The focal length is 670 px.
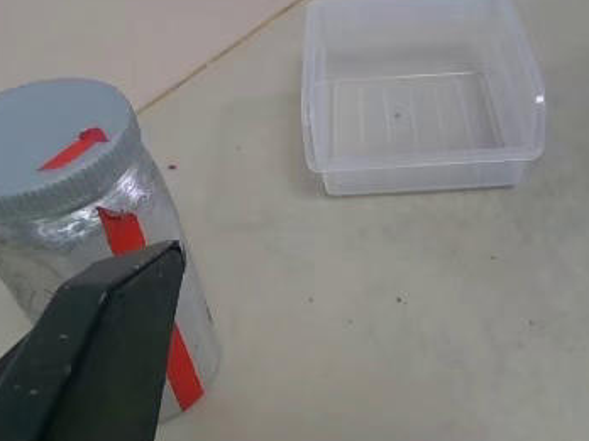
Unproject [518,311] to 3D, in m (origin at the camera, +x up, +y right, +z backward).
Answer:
(-0.033, 0.080, -0.232)

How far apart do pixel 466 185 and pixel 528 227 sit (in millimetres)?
32

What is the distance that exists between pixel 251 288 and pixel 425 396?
0.08 m

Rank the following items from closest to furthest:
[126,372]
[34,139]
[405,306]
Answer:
[126,372]
[34,139]
[405,306]

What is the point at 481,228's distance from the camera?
0.857 feet

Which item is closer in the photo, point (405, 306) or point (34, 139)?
point (34, 139)

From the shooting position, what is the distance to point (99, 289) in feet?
0.26

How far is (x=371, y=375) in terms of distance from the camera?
22.2cm

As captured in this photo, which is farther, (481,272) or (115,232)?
(481,272)

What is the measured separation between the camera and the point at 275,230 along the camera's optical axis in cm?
27.2

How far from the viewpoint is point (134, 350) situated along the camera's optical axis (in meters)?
0.08

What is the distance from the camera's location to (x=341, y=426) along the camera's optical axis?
8.30 inches

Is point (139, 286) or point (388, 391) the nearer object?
point (139, 286)

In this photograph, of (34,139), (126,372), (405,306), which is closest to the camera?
(126,372)

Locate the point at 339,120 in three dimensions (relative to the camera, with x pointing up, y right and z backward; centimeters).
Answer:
(4.7, 2.1, -31.6)

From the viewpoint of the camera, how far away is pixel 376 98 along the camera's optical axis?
0.33 meters

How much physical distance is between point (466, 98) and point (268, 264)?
0.13 metres

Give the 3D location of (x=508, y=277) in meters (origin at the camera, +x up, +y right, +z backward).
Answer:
(-0.021, 0.080, -0.243)

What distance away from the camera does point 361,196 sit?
0.922 ft

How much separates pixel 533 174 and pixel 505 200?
0.82 inches

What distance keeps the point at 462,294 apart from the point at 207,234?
10.4 cm

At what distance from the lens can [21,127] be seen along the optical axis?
16.9 centimetres

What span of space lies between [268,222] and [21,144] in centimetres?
12.6
